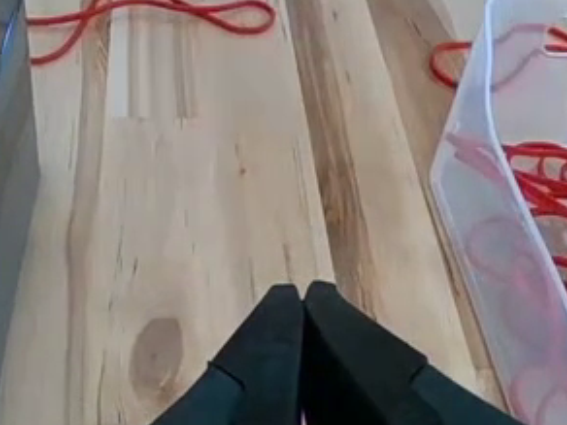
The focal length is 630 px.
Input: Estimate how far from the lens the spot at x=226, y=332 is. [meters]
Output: Approximately 0.217 m.
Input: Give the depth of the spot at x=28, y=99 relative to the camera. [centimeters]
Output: 20.4 cm from the camera.
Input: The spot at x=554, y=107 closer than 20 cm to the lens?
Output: no
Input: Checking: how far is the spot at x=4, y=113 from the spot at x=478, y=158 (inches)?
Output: Around 6.1 in, point to point.
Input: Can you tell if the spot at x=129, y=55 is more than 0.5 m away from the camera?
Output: no
